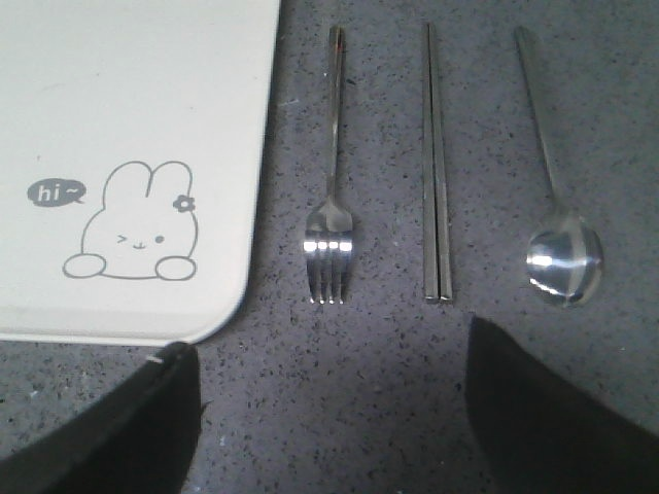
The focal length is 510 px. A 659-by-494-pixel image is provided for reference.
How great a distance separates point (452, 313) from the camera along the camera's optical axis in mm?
249

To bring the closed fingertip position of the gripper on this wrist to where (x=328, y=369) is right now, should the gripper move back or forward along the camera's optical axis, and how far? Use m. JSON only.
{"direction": "forward", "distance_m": 0.122}

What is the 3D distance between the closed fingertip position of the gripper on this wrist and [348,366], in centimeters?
12.6

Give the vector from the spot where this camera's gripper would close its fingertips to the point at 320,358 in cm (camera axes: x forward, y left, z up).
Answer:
(12.4, 0.6, -2.7)

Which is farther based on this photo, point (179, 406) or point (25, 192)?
point (25, 192)

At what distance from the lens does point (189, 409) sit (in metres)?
0.108

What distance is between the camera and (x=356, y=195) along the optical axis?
27.8cm

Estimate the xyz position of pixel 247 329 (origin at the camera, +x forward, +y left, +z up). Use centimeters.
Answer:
(24.7, 3.8, -4.6)

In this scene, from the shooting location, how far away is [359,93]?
1.014ft

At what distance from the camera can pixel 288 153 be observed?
0.291 m

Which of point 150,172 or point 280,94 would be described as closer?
point 150,172

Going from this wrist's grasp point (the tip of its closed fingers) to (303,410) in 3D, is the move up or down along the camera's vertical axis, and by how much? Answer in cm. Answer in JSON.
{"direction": "down", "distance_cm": 4.8}

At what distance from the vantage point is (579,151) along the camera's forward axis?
286 millimetres

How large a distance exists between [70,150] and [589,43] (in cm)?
32.1

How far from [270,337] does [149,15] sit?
234 millimetres

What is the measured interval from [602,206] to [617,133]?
0.051 m

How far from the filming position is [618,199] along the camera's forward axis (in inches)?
10.74

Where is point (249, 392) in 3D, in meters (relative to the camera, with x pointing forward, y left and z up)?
(0.235, 0.035, -0.073)

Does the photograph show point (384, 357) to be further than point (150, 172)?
No

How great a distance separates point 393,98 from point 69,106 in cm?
19.5

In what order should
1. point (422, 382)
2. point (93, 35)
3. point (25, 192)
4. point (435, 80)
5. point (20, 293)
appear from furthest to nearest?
point (93, 35)
point (435, 80)
point (25, 192)
point (20, 293)
point (422, 382)

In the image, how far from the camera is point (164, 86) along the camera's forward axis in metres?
0.313

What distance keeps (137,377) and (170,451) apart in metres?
0.016

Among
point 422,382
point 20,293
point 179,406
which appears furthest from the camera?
point 20,293

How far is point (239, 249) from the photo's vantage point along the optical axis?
26.2 centimetres

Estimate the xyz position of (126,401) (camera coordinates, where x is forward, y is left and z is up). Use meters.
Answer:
(0.086, 0.034, -0.028)
